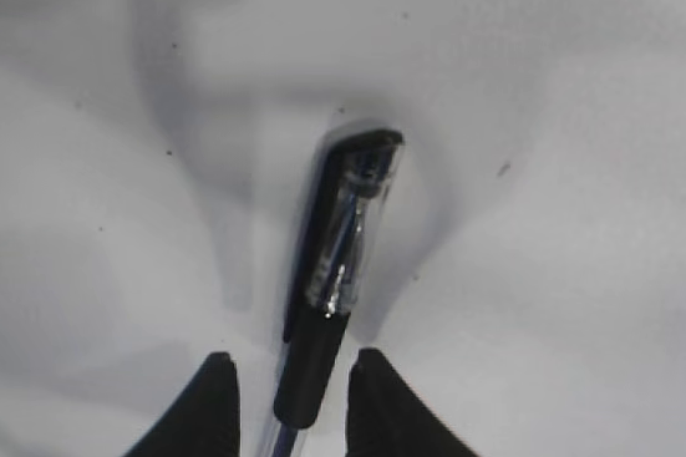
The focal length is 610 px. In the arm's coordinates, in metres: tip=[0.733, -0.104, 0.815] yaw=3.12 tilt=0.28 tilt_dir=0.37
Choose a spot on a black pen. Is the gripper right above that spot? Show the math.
Black pen: pixel (359, 164)
Spot straight below the gripper: (296, 342)
Gap right in the image: about 0.010 m
Gap up in the image: about 0.040 m
Image right, in the arm's axes = (cos(yaw), sin(yaw)) = (cos(3.12), sin(3.12)) = (-1.000, 0.022)
Image up, in the arm's axes = (-sin(yaw), cos(yaw)) = (-0.022, -1.000)
Move = gap right * image right + gap up * image up = 0.010 * (-1.000, 0.022) + 0.040 * (-0.022, -1.000) = (-0.011, -0.040) m
Target = tip + move = (0.733, -0.104) + (-0.011, -0.040) = (0.722, -0.144) m
Length of the move = sqrt((-0.011)^2 + (-0.040)^2) = 0.041 m
Lined up (within 0.02 m)? 0.041 >= 0.02, so no
